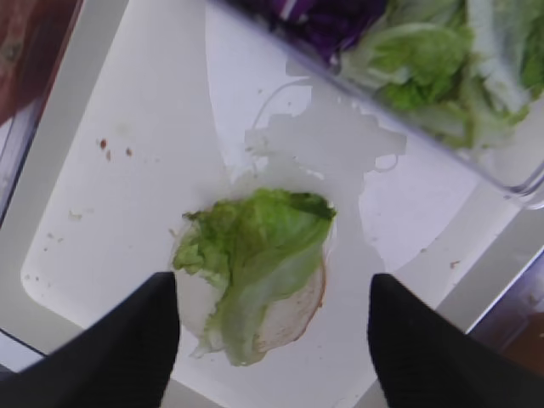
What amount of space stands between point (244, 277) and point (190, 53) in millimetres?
121

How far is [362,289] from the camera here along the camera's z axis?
0.248 metres

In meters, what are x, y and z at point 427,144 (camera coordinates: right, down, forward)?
(0.081, -0.025, 0.219)

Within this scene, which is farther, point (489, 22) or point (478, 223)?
point (478, 223)

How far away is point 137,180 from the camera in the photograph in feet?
0.805

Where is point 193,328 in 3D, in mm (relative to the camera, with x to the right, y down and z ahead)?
(-49, 83, 252)

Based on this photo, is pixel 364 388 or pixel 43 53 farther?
pixel 364 388

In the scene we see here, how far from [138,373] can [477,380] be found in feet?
0.220

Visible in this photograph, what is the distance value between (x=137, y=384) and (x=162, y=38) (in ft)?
0.593

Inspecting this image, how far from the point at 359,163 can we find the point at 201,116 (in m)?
0.090

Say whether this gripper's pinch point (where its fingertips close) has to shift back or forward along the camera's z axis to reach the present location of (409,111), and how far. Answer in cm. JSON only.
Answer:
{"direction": "forward", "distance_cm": 7.5}

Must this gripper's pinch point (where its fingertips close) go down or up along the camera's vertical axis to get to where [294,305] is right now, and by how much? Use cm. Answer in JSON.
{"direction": "down", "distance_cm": 3.3}

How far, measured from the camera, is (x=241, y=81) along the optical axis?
0.726 feet

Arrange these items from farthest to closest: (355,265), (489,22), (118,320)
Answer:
(355,265) > (489,22) > (118,320)

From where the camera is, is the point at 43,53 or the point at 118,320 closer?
the point at 118,320

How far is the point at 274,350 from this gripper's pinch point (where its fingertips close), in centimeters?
16.4

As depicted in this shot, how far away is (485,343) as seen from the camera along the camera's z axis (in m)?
0.226

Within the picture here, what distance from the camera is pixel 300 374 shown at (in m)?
0.271

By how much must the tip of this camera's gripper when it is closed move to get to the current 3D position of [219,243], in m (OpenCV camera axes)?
(-0.029, -0.005, 0.104)

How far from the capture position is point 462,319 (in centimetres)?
24.4

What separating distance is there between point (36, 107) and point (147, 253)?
10.5 centimetres

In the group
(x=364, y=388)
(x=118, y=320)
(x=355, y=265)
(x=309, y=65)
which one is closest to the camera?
(x=118, y=320)

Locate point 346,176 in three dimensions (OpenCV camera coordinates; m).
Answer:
(0.040, -0.008, 0.229)

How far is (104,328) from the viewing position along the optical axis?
8.7cm

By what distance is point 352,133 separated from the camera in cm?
22.2

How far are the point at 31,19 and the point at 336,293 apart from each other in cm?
22.8

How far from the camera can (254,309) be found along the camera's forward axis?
0.217 meters
